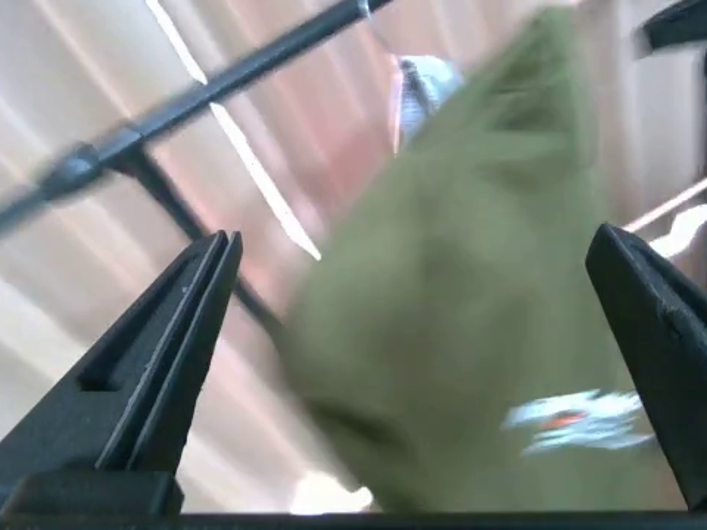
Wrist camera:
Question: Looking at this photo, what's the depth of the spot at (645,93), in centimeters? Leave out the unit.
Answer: 87.9

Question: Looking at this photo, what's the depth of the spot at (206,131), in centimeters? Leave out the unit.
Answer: 62.0

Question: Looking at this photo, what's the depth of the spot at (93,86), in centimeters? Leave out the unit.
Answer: 55.1

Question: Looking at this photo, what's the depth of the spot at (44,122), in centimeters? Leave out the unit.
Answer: 54.8

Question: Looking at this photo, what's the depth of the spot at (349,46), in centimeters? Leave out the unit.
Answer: 63.4

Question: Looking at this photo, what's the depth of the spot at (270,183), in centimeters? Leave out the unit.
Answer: 68.5

